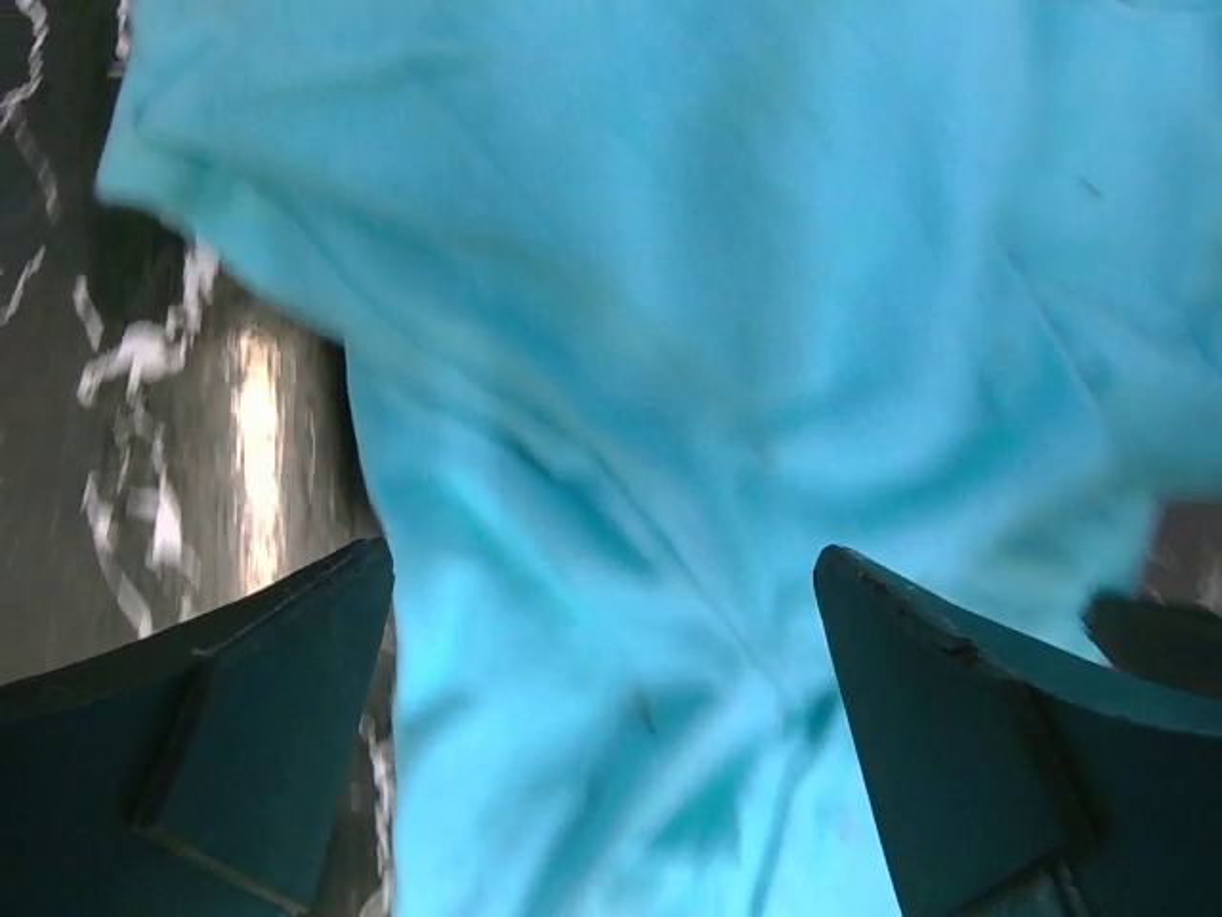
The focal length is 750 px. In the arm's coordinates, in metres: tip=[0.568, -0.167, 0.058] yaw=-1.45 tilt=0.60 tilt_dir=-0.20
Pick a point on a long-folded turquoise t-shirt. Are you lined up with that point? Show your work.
Long-folded turquoise t-shirt: pixel (707, 291)
Where the gripper would land if lowered straight down: (585, 522)
Error right in the picture ≈ 0.028 m
Error up in the picture ≈ 0.051 m
Picture right, in the arm's axes = (cos(yaw), sin(yaw)) = (cos(-1.45), sin(-1.45)) = (0.121, -0.993)
Picture up, in the arm's axes = (-sin(yaw), cos(yaw)) = (0.993, 0.121)
Move = error right × picture right + error up × picture up = 0.028 × (0.121, -0.993) + 0.051 × (0.993, 0.121) = (0.054, -0.022) m
Goal = tip + move = (0.568, -0.167) + (0.054, -0.022) = (0.622, -0.189) m
Length of the move = √(0.054² + (-0.022)²) = 0.058 m
Lined up (within 0.02 m)? 0.058 ≥ 0.02, so no
